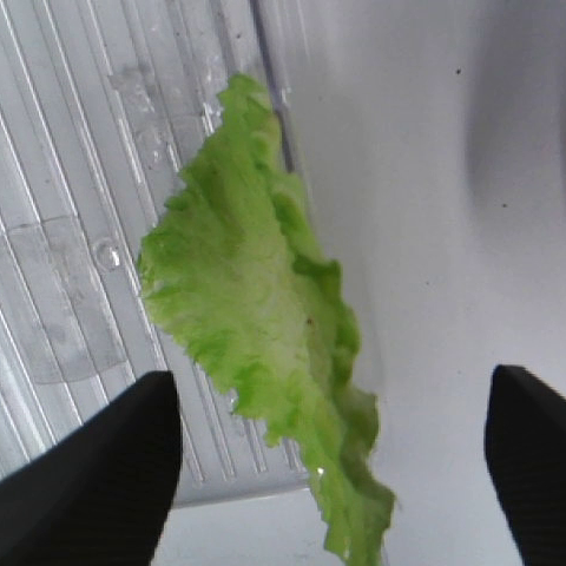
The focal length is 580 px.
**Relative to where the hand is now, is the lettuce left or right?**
left

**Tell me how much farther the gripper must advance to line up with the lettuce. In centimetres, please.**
4.9

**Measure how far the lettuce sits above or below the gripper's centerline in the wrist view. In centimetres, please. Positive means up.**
0.8

